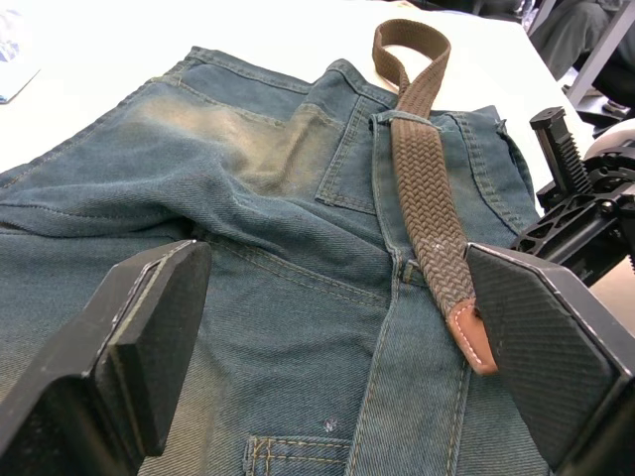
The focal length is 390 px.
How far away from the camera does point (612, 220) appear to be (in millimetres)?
163

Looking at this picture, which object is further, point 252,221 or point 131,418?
point 252,221

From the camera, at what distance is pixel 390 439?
166 mm

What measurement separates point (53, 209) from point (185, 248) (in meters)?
0.159

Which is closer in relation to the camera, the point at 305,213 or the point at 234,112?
the point at 305,213

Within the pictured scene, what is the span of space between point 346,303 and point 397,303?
0.027 meters

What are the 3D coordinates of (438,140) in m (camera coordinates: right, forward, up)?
(0.092, 0.298, 0.074)

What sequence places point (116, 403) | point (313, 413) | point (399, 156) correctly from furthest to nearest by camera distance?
point (399, 156) > point (313, 413) > point (116, 403)

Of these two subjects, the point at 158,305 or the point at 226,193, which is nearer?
the point at 158,305

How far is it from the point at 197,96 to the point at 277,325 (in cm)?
21.5

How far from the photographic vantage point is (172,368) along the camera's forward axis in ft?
0.242

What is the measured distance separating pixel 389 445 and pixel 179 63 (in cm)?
33.9

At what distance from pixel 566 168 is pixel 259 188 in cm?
16.5

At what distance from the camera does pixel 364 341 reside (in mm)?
194

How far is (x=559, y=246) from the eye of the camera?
0.540 ft

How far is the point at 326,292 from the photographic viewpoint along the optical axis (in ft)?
0.693

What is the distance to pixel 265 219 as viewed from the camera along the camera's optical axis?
207 mm

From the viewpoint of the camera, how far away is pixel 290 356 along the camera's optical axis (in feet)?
0.622

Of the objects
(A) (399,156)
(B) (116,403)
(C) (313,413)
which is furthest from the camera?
(A) (399,156)

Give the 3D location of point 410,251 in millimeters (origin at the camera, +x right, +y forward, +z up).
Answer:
(55, 232, -9)

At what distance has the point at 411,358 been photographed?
7.44 inches

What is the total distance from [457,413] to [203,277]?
0.140 m

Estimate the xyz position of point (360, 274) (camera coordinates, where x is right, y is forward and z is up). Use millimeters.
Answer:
(23, 215, -20)
